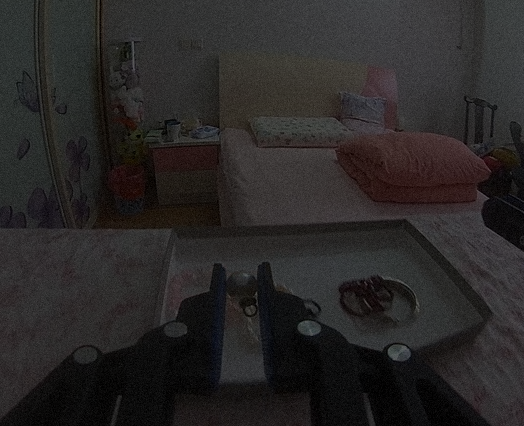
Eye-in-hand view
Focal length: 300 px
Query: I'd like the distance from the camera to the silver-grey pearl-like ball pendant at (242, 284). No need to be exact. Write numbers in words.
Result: twelve centimetres
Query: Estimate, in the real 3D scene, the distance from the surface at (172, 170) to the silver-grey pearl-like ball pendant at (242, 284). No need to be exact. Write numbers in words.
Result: one hundred ninety-three centimetres
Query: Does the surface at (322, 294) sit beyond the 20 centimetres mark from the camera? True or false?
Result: true
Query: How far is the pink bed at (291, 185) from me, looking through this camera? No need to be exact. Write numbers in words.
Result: one hundred thirty-four centimetres
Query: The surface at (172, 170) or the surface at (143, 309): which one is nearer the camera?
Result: the surface at (143, 309)
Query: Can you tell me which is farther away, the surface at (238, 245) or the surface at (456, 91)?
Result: the surface at (456, 91)
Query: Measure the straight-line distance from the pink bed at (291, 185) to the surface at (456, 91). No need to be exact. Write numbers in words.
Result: two hundred forty-eight centimetres
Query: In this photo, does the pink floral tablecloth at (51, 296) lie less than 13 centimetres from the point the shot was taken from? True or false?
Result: false
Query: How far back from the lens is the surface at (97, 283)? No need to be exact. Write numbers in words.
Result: thirty centimetres
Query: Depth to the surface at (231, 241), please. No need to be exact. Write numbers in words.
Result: thirty-seven centimetres
